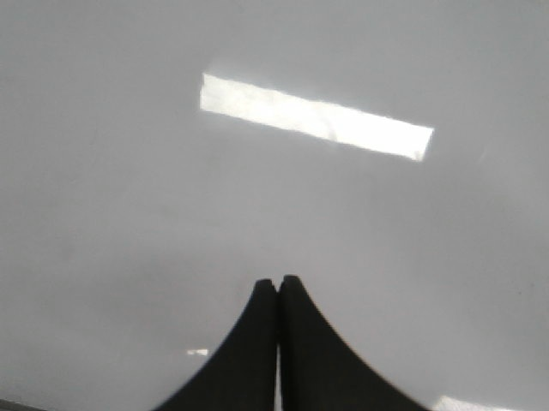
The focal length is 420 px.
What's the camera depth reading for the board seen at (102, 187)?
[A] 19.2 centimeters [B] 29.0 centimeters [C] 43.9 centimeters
[A]
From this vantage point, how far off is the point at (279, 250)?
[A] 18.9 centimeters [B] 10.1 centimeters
[A]
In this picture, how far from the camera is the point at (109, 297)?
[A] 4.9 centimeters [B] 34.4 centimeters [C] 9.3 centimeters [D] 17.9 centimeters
[D]
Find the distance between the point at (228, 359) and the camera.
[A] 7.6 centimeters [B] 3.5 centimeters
[A]
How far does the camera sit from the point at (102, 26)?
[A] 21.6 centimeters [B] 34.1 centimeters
[A]
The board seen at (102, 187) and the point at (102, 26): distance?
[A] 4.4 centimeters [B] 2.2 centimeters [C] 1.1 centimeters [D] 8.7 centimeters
[D]
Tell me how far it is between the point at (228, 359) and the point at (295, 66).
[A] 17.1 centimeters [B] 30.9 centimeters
[A]
